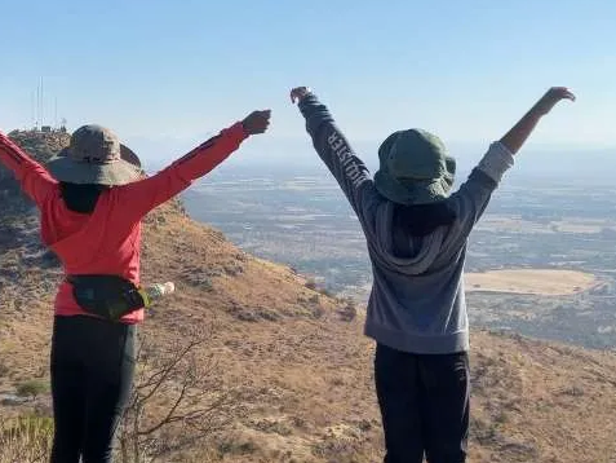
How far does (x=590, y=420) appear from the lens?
20.2 meters

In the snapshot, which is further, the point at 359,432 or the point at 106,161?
the point at 359,432

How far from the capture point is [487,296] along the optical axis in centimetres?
7901

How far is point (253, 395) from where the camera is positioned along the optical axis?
1676cm

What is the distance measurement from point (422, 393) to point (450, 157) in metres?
0.92

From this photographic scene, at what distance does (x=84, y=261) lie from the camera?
2.96m

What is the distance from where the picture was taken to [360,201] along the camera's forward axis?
3081 mm

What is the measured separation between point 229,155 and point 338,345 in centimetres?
1947

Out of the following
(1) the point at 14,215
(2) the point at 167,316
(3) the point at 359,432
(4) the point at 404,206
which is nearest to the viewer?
(4) the point at 404,206

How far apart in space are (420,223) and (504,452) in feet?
49.8

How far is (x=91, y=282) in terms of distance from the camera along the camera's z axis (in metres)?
2.94

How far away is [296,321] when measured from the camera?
2371 cm

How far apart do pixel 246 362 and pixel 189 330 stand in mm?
1943

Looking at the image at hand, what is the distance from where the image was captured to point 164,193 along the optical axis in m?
3.03

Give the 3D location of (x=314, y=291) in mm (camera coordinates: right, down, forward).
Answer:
(132, 2140, 28052)

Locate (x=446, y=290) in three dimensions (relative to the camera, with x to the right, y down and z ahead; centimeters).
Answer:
(51, 22, 301)

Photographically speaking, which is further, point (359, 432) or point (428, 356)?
point (359, 432)

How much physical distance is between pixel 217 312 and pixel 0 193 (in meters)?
11.7

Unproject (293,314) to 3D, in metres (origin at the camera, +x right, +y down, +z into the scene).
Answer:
(-0.53, 2.59, 24.29)

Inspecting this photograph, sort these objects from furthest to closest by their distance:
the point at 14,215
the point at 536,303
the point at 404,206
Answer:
the point at 536,303, the point at 14,215, the point at 404,206

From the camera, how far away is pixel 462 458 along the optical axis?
3.04m

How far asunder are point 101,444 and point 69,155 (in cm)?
118
